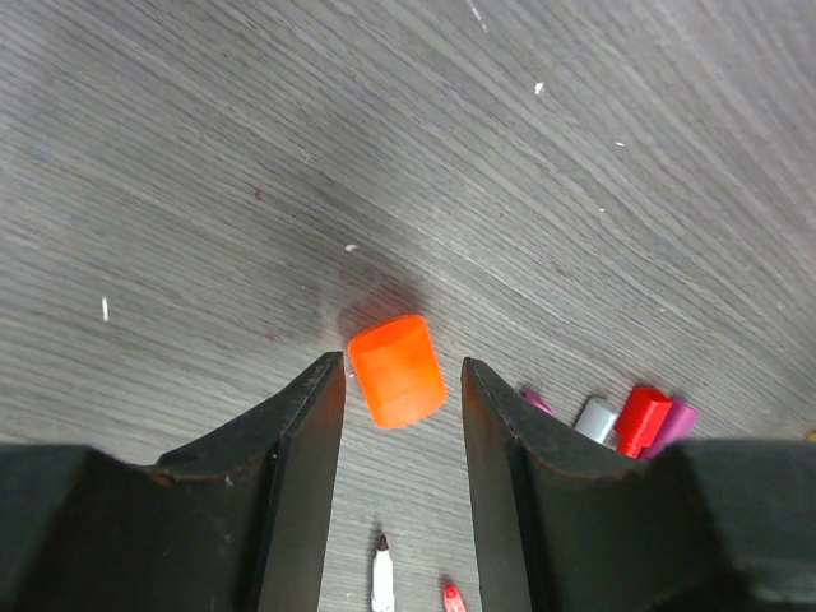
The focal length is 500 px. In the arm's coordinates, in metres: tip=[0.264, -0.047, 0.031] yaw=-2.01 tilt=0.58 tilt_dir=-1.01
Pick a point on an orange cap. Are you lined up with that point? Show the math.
Orange cap: pixel (395, 362)
Going straight down, the gripper lands at: (395, 355)
Error right in the picture ≈ 0.000 m
Error up in the picture ≈ -0.002 m
Picture right, in the arm's axes = (cos(yaw), sin(yaw)) = (cos(-2.01), sin(-2.01)) = (-0.425, -0.905)
Picture up, in the arm's axes = (-sin(yaw), cos(yaw)) = (0.905, -0.425)
Move = error right × picture right + error up × picture up = 0.000 × (-0.425, -0.905) + (-0.002) × (0.905, -0.425) = (-0.002, 0.001) m
New position = tip + move = (0.264, -0.047) + (-0.002, 0.001) = (0.262, -0.046) m
Length of the move = √((-0.002)² + 0.001²) = 0.002 m
Lined up (within 0.02 m)? 0.002 < 0.02, so yes
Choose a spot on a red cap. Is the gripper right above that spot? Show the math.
Red cap: pixel (647, 407)
Going straight down, the gripper lands at: (395, 355)
Error right in the picture ≈ 0.113 m
Error up in the picture ≈ -0.045 m
Picture right, in the arm's axes = (cos(yaw), sin(yaw)) = (cos(-2.01), sin(-2.01)) = (-0.425, -0.905)
Picture up, in the arm's axes = (-sin(yaw), cos(yaw)) = (0.905, -0.425)
Move = error right × picture right + error up × picture up = 0.113 × (-0.425, -0.905) + (-0.045) × (0.905, -0.425) = (-0.089, -0.083) m
New position = tip + move = (0.264, -0.047) + (-0.089, -0.083) = (0.175, -0.130) m
Length of the move = √((-0.089)² + (-0.083)²) = 0.122 m
Lined up (within 0.02 m)? 0.122 ≥ 0.02, so no
